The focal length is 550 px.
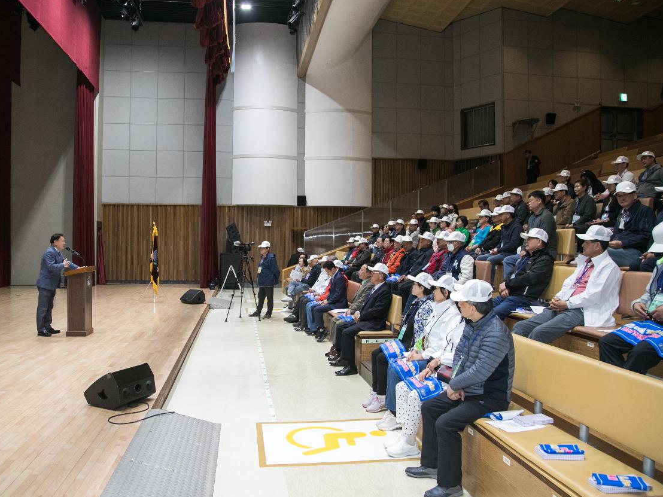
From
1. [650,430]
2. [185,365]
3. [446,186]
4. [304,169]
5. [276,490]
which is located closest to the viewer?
[650,430]

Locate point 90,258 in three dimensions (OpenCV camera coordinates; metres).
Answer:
(-6.74, 0.27, 15.13)

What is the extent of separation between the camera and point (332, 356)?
23.0ft

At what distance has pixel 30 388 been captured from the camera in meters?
4.90

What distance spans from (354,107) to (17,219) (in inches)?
408

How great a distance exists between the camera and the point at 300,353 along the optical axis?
24.8 feet

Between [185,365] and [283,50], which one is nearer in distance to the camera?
[185,365]

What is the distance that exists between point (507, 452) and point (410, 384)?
1.14 m

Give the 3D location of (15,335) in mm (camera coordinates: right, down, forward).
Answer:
(-4362, 1199, 7455)

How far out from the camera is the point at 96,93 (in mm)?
15445

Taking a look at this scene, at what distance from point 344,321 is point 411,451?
297cm

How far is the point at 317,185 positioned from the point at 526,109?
21.4 feet

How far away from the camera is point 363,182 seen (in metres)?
17.2

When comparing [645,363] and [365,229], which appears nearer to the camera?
[645,363]

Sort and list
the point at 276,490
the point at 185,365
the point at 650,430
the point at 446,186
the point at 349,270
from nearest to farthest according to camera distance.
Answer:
the point at 650,430 < the point at 276,490 < the point at 185,365 < the point at 349,270 < the point at 446,186

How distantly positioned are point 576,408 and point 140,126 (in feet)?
52.1

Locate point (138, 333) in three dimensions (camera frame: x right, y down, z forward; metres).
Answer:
(-2.80, 1.23, 7.89)

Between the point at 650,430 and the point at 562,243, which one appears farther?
the point at 562,243

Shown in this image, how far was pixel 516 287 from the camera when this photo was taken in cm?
563

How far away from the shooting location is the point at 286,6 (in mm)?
15769

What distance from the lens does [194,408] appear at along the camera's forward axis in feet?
16.6

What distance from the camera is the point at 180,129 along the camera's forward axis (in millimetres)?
16803

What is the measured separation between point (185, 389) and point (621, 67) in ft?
54.7
